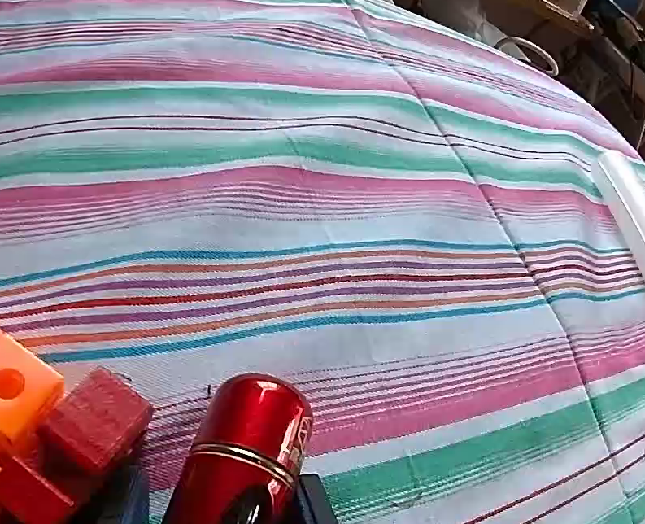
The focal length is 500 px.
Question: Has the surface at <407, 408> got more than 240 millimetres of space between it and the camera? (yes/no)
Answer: no

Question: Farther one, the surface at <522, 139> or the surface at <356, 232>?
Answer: The surface at <522, 139> is the farther one.

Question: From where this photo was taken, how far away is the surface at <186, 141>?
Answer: About 191 millimetres.

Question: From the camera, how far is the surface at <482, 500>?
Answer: Maybe 136 millimetres.

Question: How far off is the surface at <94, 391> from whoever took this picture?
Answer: Roughly 93 millimetres from the viewpoint.

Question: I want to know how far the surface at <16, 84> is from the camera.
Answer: Around 185 millimetres.

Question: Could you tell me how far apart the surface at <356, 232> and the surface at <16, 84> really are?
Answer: They're about 162 millimetres apart.

